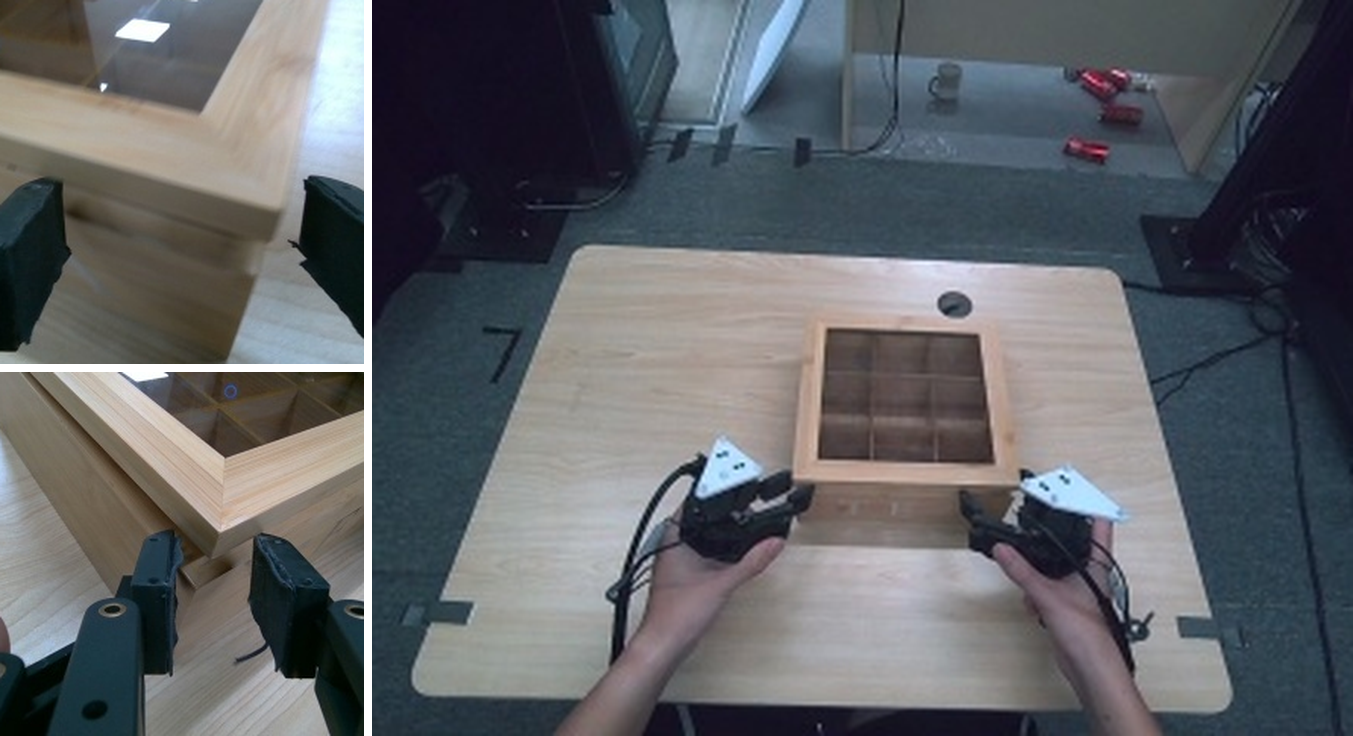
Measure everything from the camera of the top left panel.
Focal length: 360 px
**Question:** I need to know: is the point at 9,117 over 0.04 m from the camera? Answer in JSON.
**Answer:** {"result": true}

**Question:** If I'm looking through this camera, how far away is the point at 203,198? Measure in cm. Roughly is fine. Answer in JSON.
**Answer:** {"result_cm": 7}

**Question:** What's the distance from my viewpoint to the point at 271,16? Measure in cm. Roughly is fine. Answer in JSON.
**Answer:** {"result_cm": 14}

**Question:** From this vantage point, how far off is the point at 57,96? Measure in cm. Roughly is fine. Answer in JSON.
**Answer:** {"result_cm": 9}

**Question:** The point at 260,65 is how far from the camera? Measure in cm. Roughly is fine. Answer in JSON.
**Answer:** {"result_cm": 10}

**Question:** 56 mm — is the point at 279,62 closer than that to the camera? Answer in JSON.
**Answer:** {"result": false}

